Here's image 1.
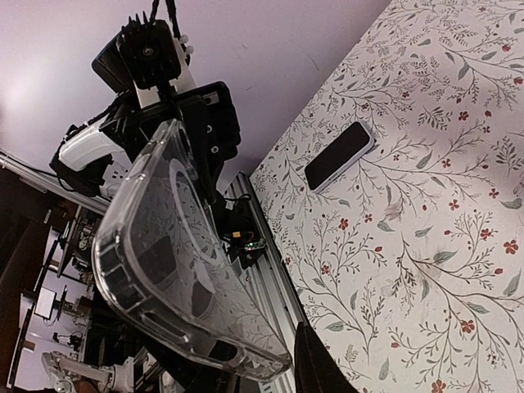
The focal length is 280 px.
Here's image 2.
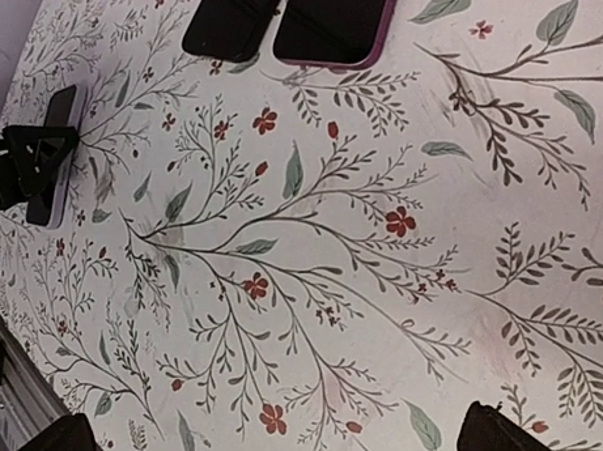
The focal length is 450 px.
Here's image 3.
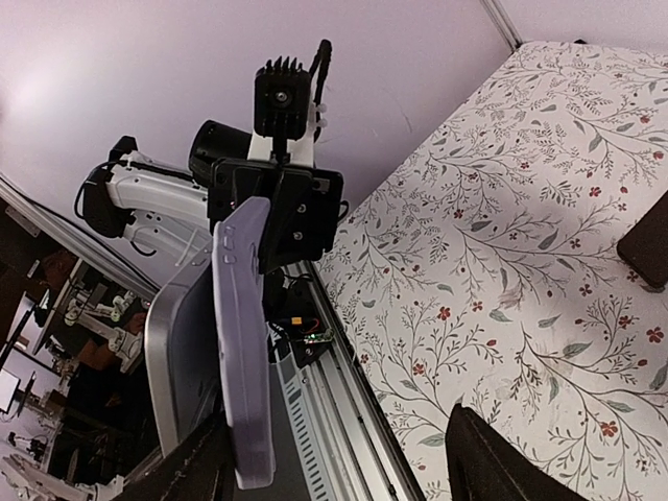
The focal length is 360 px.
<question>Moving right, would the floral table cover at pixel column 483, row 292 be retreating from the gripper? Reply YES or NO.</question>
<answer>YES</answer>
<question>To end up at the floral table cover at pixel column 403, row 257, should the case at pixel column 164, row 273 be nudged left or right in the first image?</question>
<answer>Right</answer>
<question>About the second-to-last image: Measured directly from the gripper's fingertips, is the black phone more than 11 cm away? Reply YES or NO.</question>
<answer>YES</answer>
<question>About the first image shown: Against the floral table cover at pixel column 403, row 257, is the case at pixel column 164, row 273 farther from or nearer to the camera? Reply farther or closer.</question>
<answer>Closer</answer>
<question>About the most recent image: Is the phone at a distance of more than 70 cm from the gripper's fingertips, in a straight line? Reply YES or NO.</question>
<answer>NO</answer>
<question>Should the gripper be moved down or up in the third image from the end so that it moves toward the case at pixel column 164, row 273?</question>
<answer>Up</answer>
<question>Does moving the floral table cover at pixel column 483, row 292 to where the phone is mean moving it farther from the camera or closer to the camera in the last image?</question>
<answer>Closer</answer>
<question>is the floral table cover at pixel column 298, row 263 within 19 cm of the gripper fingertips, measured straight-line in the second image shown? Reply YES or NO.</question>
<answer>YES</answer>
